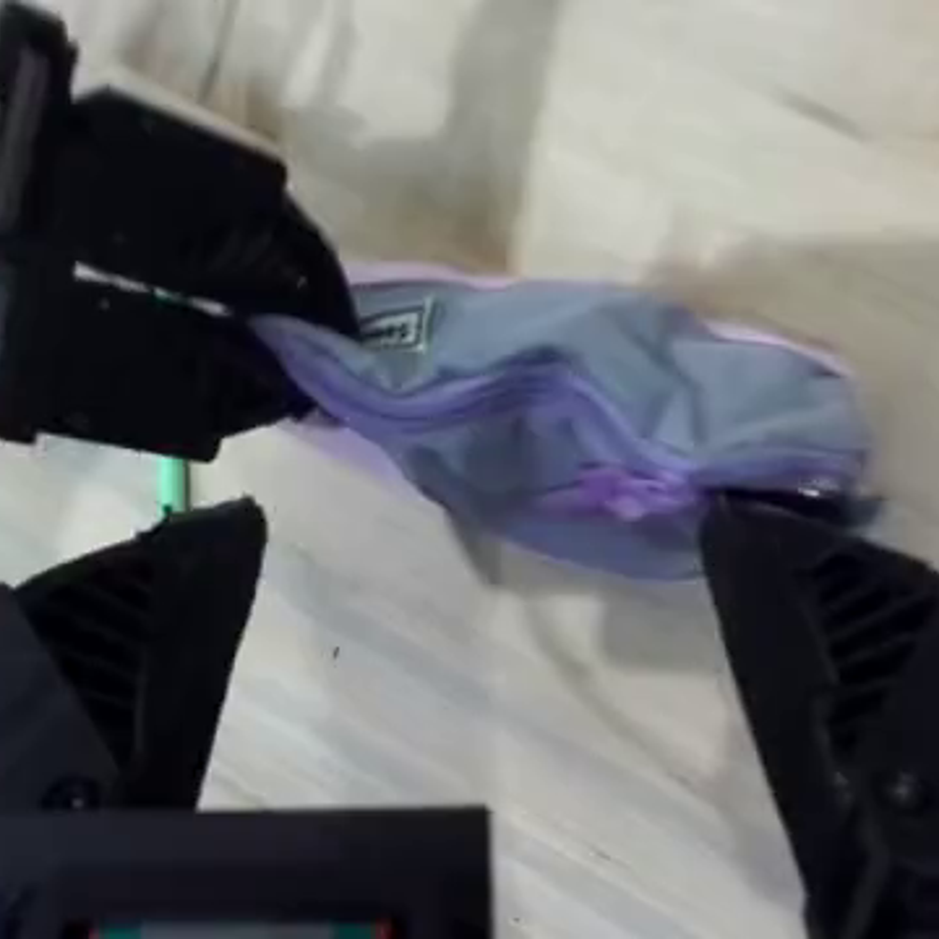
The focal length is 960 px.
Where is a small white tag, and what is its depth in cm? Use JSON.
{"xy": [397, 329], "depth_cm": 29.8}
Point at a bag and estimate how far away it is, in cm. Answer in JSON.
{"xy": [554, 400], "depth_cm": 26.8}
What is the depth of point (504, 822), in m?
0.38
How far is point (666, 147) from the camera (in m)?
0.33
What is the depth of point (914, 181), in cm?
31.0
